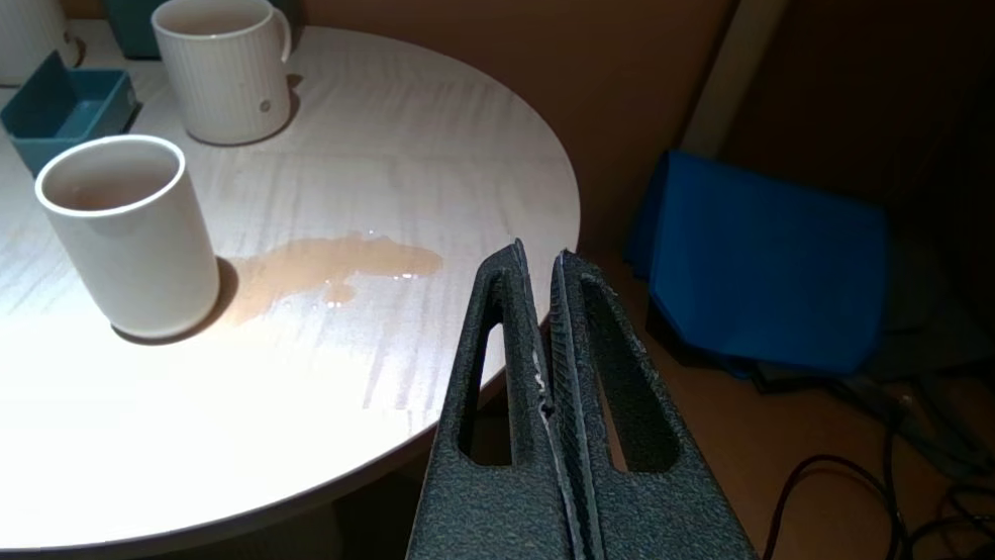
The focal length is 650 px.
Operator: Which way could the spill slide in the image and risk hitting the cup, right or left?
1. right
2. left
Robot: 2
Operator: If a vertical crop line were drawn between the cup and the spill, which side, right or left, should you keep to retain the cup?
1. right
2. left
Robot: 2
